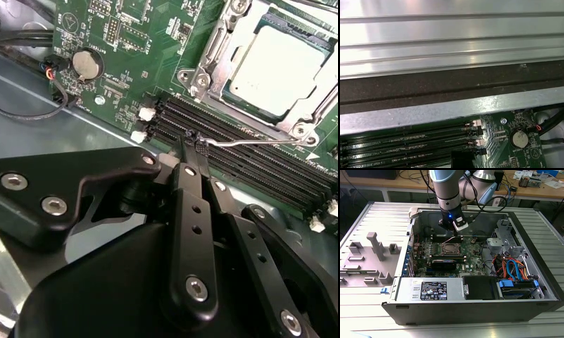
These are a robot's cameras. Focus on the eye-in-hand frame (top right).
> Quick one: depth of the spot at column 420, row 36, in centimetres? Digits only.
26.1
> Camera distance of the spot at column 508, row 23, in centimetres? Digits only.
29.6
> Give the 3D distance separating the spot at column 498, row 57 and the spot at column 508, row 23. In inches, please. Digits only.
2.5
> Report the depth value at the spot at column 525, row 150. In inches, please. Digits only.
9.0
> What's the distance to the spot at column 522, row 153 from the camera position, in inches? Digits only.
8.9
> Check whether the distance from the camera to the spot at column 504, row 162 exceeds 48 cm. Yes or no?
no
